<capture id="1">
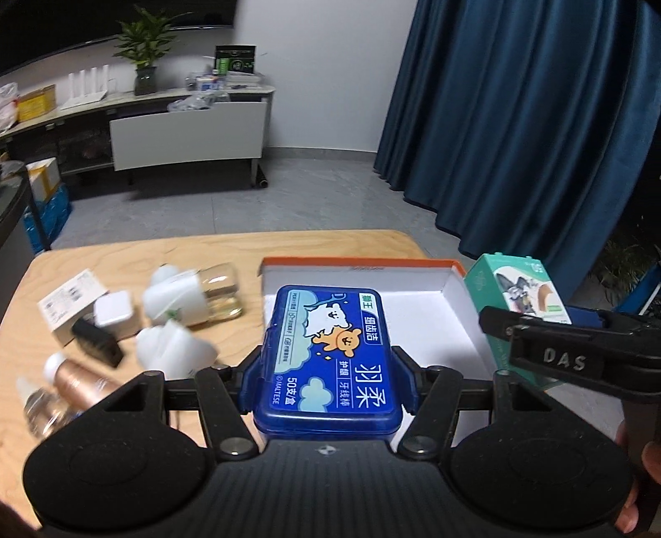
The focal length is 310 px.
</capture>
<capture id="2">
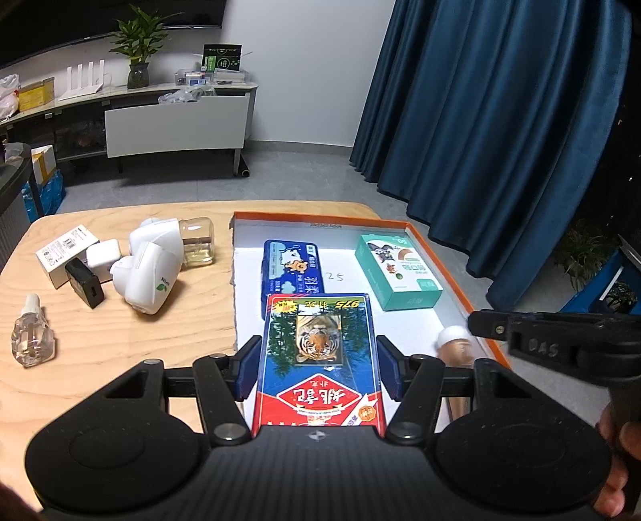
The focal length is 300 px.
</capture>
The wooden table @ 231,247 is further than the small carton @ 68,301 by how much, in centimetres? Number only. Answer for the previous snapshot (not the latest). 14.9
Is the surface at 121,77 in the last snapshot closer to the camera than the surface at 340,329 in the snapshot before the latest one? nope
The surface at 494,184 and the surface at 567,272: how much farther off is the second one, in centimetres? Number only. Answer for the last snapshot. 42.3
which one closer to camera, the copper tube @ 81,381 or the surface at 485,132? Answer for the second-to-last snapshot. copper tube @ 81,381
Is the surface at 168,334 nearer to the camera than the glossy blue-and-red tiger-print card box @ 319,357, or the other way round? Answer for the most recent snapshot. glossy blue-and-red tiger-print card box @ 319,357
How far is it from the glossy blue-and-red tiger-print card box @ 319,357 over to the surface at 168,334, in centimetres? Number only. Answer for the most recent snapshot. 16.9
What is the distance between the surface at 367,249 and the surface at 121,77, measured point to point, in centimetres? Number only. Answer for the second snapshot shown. 157.8
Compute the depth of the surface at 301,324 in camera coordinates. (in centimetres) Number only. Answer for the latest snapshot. 15.3
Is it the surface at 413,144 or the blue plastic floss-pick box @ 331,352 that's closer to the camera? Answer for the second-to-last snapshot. blue plastic floss-pick box @ 331,352
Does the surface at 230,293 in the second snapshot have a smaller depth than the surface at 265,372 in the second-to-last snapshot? nope
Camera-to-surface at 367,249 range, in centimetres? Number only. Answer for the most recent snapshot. 34.7
